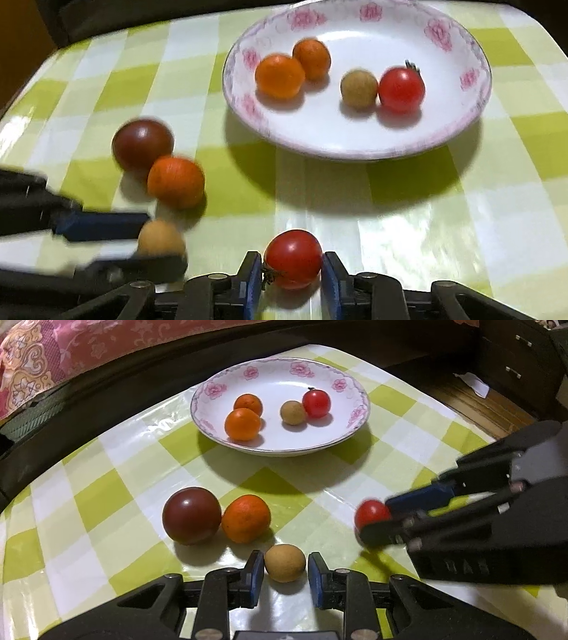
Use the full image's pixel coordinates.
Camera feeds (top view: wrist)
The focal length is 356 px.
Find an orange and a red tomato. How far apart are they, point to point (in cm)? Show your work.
Orange: at (175, 182), depth ≈ 18.7 cm
Red tomato: at (293, 259), depth ≈ 13.5 cm
Offset in the image plane ≈ 7.0 cm
Depth offset = 18.7 - 13.5 = 5.2 cm
Straight-line distance = sqrt(offset in the image plane^2 + depth offset^2) = sqrt(7.0^2 + 5.2^2) = 8.7 cm
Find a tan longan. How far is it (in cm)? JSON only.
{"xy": [160, 238], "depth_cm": 16.4}
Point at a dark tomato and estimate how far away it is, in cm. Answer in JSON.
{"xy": [142, 144], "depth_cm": 19.9}
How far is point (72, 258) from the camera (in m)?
0.190
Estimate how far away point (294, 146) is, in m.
0.182
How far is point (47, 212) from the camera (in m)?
0.137
